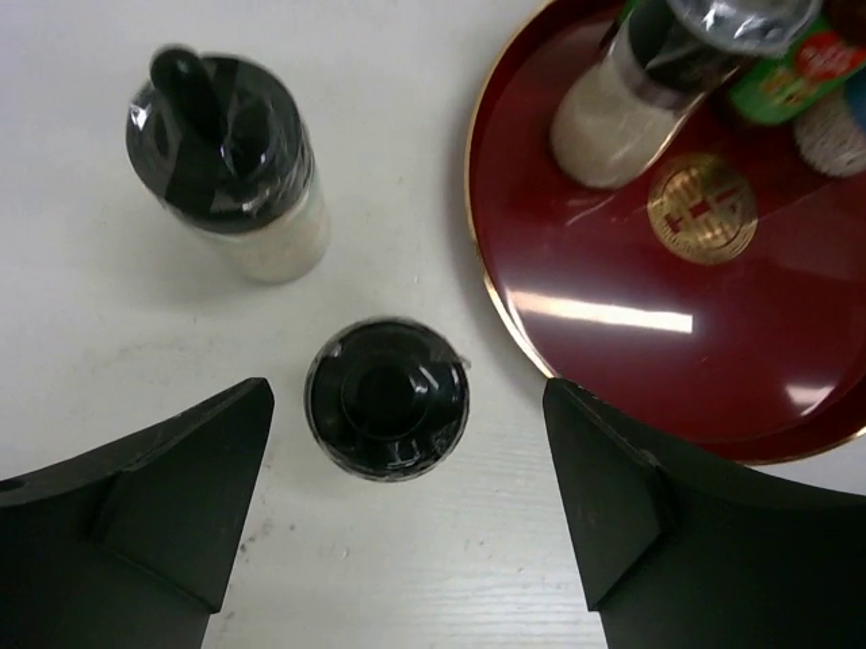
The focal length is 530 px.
### Is the breadth of the gold emblem smaller than 5.1 centimetres? Write 1 for yes and 0 for no.
0

### Distance from the red tray @ <696, 294> to the shaker @ <218, 138>?
Close to 27.0 centimetres.

### Tell me the distance between the camera and the shaker @ <218, 138>.
Depth: 18.1 centimetres.

